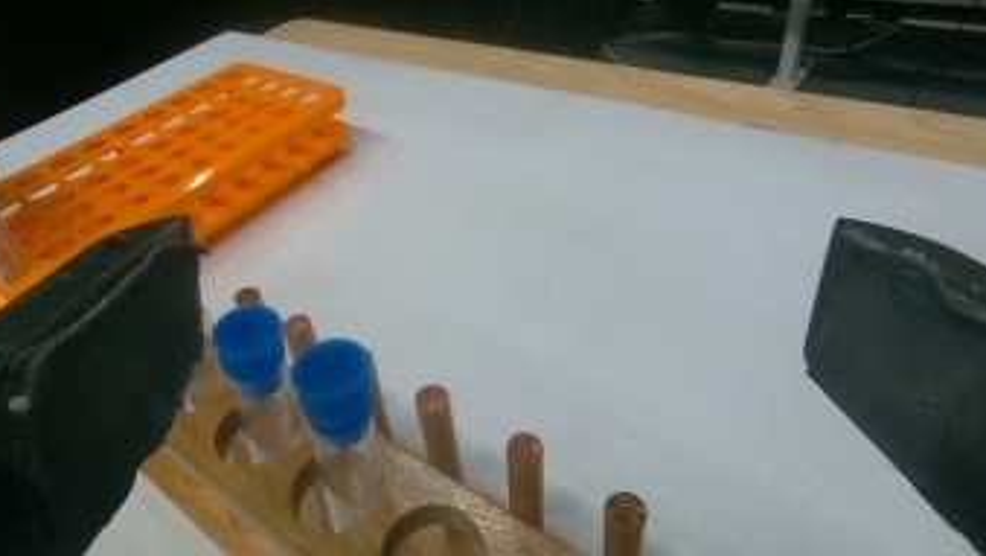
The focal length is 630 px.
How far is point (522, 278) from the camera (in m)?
0.33
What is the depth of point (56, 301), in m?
0.07
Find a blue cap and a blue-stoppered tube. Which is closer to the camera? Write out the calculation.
Blue cap: pixel (333, 388), depth ≈ 12.7 cm
Blue-stoppered tube: pixel (248, 333), depth ≈ 14.8 cm
Comparison: 12.7 < 14.8
Answer: blue cap
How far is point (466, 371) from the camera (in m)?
0.28
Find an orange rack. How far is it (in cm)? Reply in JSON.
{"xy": [219, 147], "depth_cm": 38.7}
